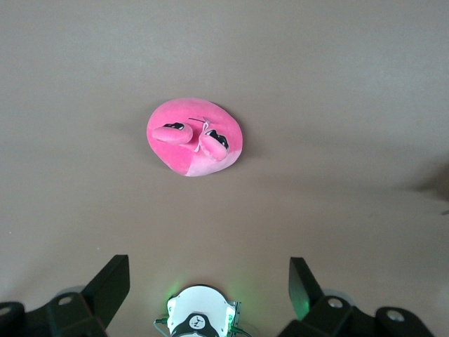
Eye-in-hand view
Give an estimate of the overall length of the ear at (x=177, y=133). (in m) Round it.
=> 0.06 meters.
distance camera the pink toy at (x=195, y=137)
(in m) Round it.
=> 0.45 meters.
